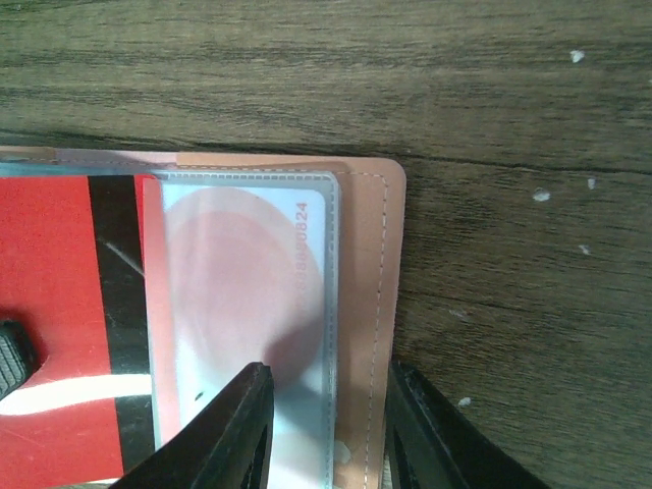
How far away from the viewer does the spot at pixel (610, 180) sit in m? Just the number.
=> 0.078
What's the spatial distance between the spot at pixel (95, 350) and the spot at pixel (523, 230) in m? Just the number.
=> 0.110
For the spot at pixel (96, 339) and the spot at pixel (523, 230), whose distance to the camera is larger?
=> spot at pixel (96, 339)
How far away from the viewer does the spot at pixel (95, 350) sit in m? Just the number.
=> 0.105
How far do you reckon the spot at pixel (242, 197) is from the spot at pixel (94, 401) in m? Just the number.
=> 0.072
